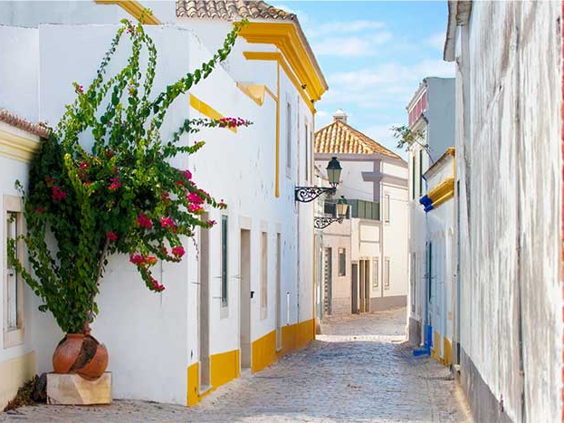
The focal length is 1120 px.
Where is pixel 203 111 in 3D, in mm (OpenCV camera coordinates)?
(-920, -1164, 13078)

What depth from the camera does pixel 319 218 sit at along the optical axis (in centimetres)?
2974

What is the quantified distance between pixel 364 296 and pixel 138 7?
30.5m

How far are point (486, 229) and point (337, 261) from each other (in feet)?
107

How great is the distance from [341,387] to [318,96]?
13377 millimetres

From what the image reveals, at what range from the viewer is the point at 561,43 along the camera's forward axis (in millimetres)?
4877

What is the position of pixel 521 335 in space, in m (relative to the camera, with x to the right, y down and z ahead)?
(1.46, 0.75, 6.78)

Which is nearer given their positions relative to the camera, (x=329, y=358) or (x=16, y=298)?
(x=16, y=298)

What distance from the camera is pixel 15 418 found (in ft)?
32.9

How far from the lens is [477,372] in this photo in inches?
436

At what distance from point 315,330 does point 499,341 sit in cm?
2056

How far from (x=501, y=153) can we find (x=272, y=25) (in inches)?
497

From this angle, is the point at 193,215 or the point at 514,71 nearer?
the point at 514,71

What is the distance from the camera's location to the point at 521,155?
21.7ft

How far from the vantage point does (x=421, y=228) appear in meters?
27.3

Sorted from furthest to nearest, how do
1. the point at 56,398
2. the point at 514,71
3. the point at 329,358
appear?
1. the point at 329,358
2. the point at 56,398
3. the point at 514,71

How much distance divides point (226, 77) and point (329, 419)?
528 centimetres

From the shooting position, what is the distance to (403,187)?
51.1 meters

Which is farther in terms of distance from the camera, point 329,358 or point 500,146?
point 329,358

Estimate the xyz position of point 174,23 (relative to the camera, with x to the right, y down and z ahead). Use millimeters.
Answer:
(-1779, -3110, 18483)

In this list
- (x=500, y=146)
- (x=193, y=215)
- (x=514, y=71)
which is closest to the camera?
(x=514, y=71)

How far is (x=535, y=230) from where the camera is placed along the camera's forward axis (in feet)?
19.6

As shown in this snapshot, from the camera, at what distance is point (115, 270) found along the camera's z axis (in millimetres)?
11889
